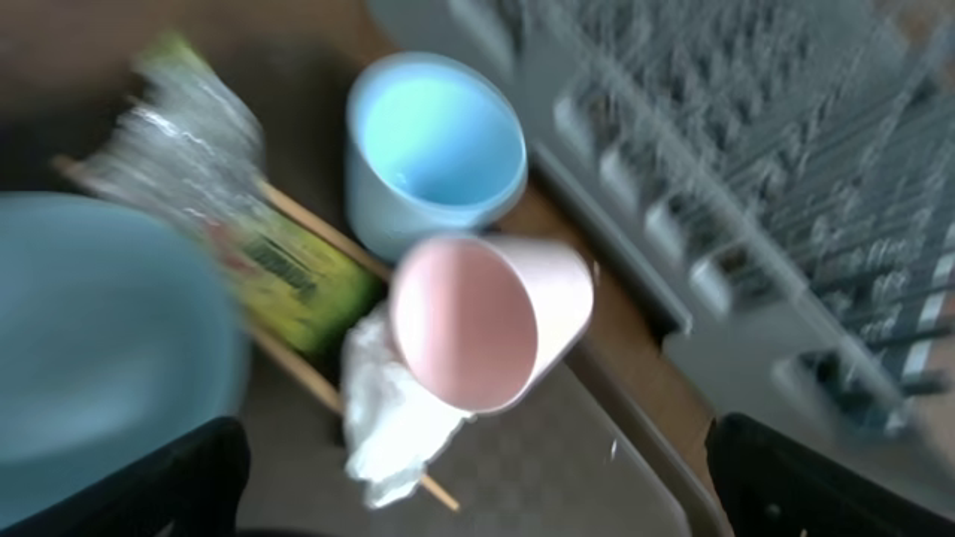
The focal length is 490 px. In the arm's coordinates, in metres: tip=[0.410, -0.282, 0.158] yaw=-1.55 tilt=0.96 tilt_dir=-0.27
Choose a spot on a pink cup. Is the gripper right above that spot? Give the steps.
Pink cup: at (493, 296)
Going straight down, the gripper lands at: (360, 470)
Error right in the image ≈ 0.038 m
Error up in the image ≈ 0.066 m
Image right, in the arm's axes = (cos(yaw), sin(yaw)) = (cos(-1.55), sin(-1.55)) = (0.021, -1.000)
Image up, in the arm's axes = (-sin(yaw), cos(yaw)) = (1.000, 0.021)
Move = error right × image right + error up × image up = 0.038 × (0.021, -1.000) + 0.066 × (1.000, 0.021) = (0.067, -0.037) m
Target = tip + move = (0.410, -0.282) + (0.067, -0.037) = (0.477, -0.319) m
Length of the move = √(0.067² + (-0.037)²) = 0.077 m
Lined up (within 0.02 m)? 0.077 ≥ 0.02, so no
